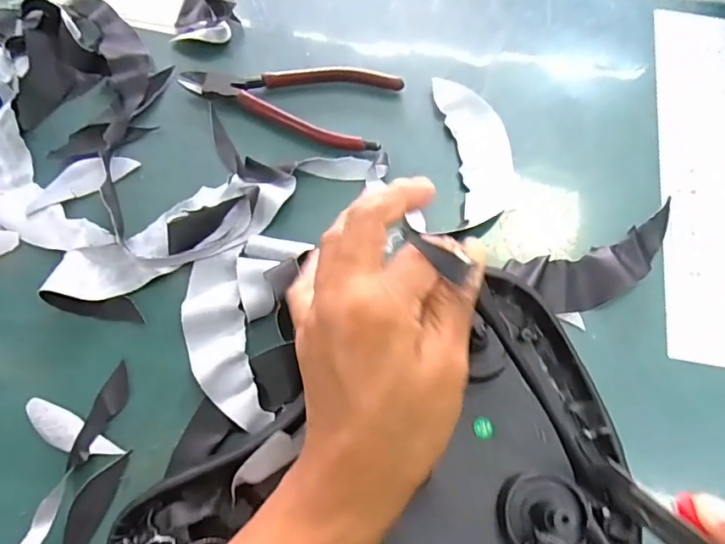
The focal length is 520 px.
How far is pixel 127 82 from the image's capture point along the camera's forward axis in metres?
0.39

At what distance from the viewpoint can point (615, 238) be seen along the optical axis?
34.7 centimetres

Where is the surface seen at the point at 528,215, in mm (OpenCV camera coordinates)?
(114, -39, 355)

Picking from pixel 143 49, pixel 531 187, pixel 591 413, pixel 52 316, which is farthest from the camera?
pixel 143 49

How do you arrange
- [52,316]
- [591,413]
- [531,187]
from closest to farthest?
1. [591,413]
2. [52,316]
3. [531,187]

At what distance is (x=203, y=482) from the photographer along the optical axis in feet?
0.82

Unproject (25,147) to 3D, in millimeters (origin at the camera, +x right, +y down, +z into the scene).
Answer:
(-239, -89, 370)

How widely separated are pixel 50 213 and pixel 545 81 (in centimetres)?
36.9

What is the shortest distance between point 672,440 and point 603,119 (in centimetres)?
22.6

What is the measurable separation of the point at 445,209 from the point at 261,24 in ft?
0.71

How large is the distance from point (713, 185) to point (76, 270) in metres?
0.44

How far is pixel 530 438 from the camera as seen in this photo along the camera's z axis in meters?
0.26

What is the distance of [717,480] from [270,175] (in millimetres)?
334

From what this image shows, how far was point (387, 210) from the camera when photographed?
0.748 ft

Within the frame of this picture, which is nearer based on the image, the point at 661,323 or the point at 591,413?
the point at 591,413

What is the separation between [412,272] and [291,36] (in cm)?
29.2

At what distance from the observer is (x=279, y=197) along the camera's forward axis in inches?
13.69

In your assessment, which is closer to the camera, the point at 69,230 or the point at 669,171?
the point at 69,230

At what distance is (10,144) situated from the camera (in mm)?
369

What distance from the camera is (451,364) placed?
19.6cm

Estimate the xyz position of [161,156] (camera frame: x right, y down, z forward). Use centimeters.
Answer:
(-14.4, -8.2, 37.2)

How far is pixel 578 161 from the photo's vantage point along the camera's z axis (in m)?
0.37

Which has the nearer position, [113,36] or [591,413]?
[591,413]
